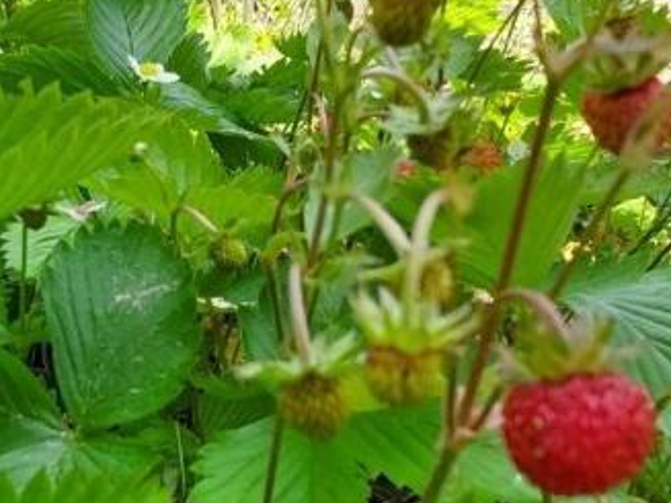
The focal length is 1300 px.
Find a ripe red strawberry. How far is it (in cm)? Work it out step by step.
Location: (579, 432)
Edge pixels: (505, 438), (655, 423)
Size in pixels = √((655 − 505)² + (438 − 423)²) = 151 px
Actual size ≈ 1.4 cm
Depth = focal length × actual size ÷ size in pixels = 1300 × 1.4 ÷ 151 = 12.1 cm
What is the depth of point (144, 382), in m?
0.201
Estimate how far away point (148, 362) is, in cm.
20.4
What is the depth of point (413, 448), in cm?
18.2
